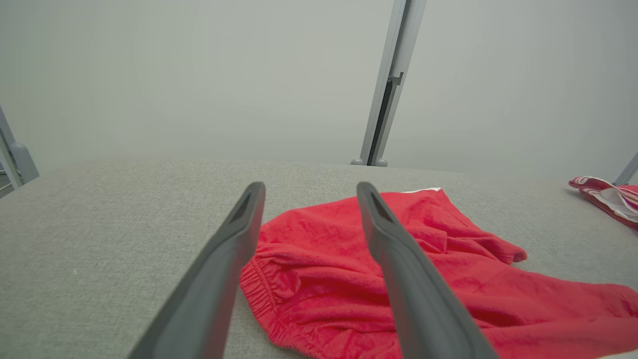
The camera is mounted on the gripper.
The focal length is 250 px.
In this photo, of the point at 493,110 and the red shorts at 324,279, the one closer to the camera is the red shorts at 324,279.
In this photo, of the point at 119,249 and the point at 57,63, the more distant one is the point at 57,63.
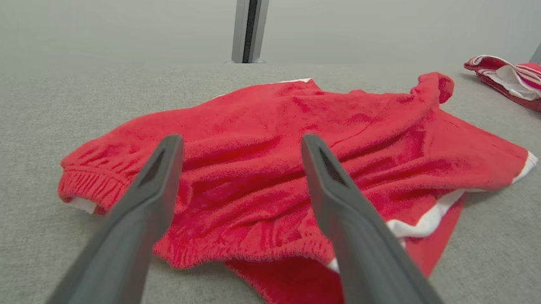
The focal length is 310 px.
In this photo, of the point at 533,202 and the point at 445,277, the one closer to the camera is the point at 445,277.
In this photo, of the point at 476,197 and the shorts at 291,157, the more distant one is the point at 476,197.
